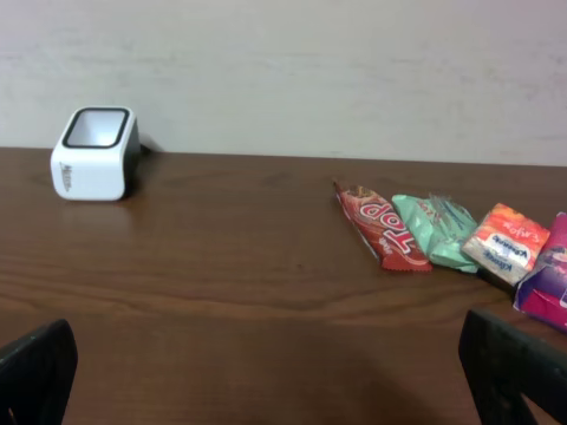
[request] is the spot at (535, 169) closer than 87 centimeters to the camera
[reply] Yep
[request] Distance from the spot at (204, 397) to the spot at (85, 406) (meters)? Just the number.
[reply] 0.079
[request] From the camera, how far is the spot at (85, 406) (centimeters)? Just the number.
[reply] 24.5
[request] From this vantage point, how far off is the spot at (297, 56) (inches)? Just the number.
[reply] 21.6
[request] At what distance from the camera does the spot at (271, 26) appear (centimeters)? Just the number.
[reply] 52.6
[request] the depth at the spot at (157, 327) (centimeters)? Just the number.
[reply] 30.7
